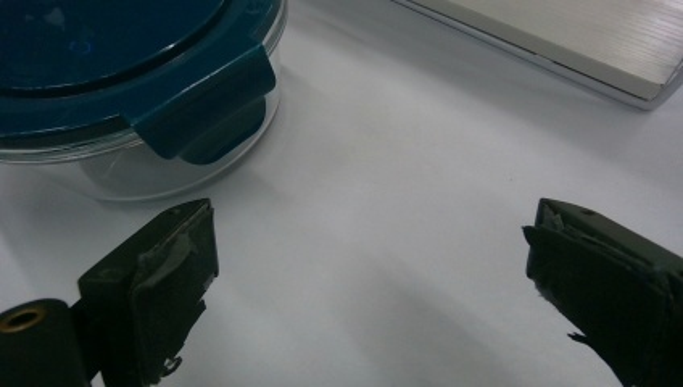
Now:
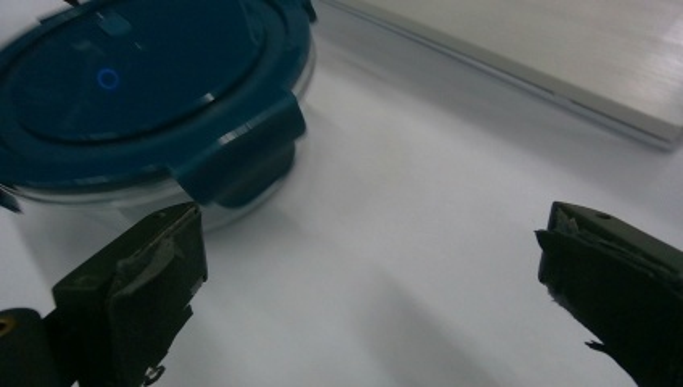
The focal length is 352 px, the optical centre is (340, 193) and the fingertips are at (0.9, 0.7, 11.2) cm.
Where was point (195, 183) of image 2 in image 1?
[156, 134]
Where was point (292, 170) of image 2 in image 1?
[266, 130]
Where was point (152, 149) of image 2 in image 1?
[109, 98]
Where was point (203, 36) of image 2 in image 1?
out of view
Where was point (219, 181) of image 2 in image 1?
[182, 133]
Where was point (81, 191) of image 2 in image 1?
[38, 143]
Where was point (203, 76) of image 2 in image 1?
[168, 26]
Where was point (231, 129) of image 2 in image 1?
[194, 80]
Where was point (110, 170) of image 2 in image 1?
[68, 120]
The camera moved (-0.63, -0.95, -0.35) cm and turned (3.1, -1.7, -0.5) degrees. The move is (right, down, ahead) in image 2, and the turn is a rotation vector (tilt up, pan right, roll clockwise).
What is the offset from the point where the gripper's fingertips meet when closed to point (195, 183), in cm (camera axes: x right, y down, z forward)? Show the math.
Match in image 1: (156, 134)
Lens distortion: small
Without the rotation = (156, 134) rotated by (-3.1, 1.7, 0.5) degrees = (171, 153)
Parallax in y = 153 - 183 = -30 px
Pixels from centre = 153 - 193 = -40 px
Depth = (focal length * move down - pixels from centre * move ahead) / parallax = (352 * (-0.95) - (-40) * (-0.35)) / (-30) = (-334.4 - 14) / (-30) = -348.4 / (-30) = 11.6 cm
Right of the camera = (x - centre x) * depth / focal length = (195 - 340) * 11.6 / 352 = -4.8 cm
Down from the camera = (y - centre y) * depth / focal length = (183 - 193) * 11.6 / 352 = -0.3 cm
From the fingertips = (right, down, depth) - fingertips = (-4.8, -0.3, 11.6) - (0.9, 0.7, 11.2) = (-5.7, -1.0, 0.4) cm
Between the fingers? no
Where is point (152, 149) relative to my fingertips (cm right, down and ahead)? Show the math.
Match in image 1: (109, 98)
Lens distortion: small
Without the rotation = (109, 98) rotated by (-3.1, 1.7, 0.5) degrees = (127, 118)
Parallax in y = 118 - 149 = -31 px
Pixels from centre = 118 - 193 = -75 px
Depth = (focal length * move down - pixels from centre * move ahead) / parallax = (352 * (-0.95) - (-75) * (-0.35)) / (-31) = (-334.4 - 26.25) / (-31) = -360.65 / (-31) = 11.6 cm
Right of the camera = (x - centre x) * depth / focal length = (152 - 340) * 11.6 / 352 = -6.2 cm
Down from the camera = (y - centre y) * depth / focal length = (149 - 193) * 11.6 / 352 = -1.4 cm
From the fingertips = (right, down, depth) - fingertips = (-6.2, -1.4, 11.6) - (0.9, 0.7, 11.2) = (-7.1, -2.1, 0.4) cm
Between the fingers? no
